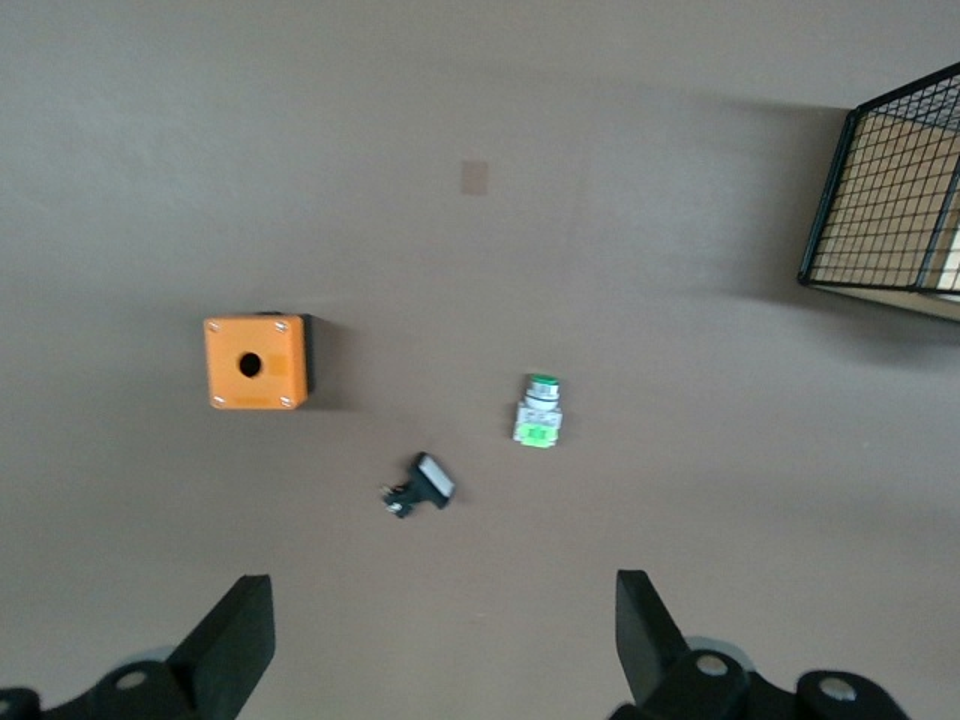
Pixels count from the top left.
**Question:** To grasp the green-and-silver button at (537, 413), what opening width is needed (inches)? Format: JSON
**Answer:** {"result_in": 1.6}

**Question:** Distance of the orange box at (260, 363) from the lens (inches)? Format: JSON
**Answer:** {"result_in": 19.6}

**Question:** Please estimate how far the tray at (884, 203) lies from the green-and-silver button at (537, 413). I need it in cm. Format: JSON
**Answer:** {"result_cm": 32.7}

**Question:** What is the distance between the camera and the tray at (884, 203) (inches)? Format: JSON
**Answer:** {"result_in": 17.8}

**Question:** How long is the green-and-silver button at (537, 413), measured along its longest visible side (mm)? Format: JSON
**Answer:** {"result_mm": 67}

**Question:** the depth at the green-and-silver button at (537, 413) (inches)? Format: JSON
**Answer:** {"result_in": 21.1}

